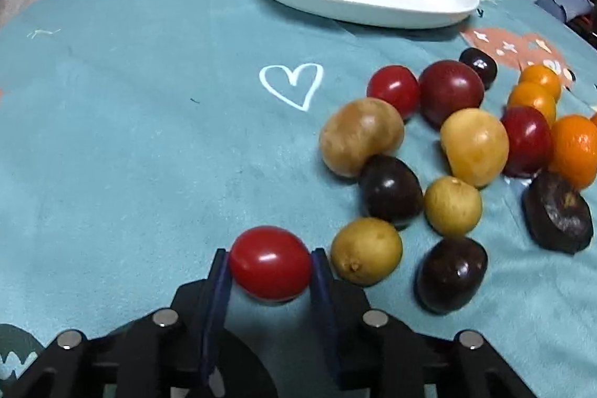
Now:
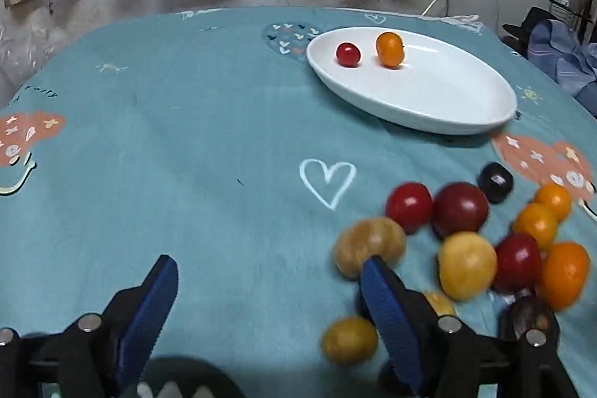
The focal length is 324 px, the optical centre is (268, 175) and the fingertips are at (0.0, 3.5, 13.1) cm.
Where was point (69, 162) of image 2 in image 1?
[9, 129]
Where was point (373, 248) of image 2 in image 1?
[369, 130]
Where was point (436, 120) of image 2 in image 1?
[401, 11]
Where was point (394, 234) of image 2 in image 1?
[389, 112]
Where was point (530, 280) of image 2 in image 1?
[543, 157]
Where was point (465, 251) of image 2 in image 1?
[474, 126]
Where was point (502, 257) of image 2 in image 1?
[511, 134]
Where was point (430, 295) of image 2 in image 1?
[446, 181]
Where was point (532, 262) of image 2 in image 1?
[542, 135]
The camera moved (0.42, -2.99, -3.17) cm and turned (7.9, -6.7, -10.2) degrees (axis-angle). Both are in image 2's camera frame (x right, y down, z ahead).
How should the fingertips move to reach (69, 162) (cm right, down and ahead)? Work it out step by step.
Same point in image 1: (9, 129)
Lens distortion: too large to triangulate
Depth by eye ≈ 24.7 cm
Right of the camera ≈ -17.6 cm
Down from the camera ≈ -1.1 cm
From the fingertips = (right, down, depth) − fingertips = (-17.6, -1.1, 24.7) − (0.0, 3.5, 13.1) = (-17.6, -4.6, 11.6) cm
If I closed now, would that point be between the fingertips? no
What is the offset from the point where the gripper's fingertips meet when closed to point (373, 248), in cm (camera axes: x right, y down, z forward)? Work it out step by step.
Same point in image 1: (369, 130)
Lens distortion: too large to triangulate
Depth by eye ≈ 16.0 cm
Right of the camera ≈ 5.5 cm
Down from the camera ≈ 3.8 cm
From the fingertips = (right, down, depth) − fingertips = (5.5, 3.8, 16.0) − (0.0, 3.5, 13.1) = (5.5, 0.3, 2.9) cm
If I closed now, would that point be between the fingertips? no
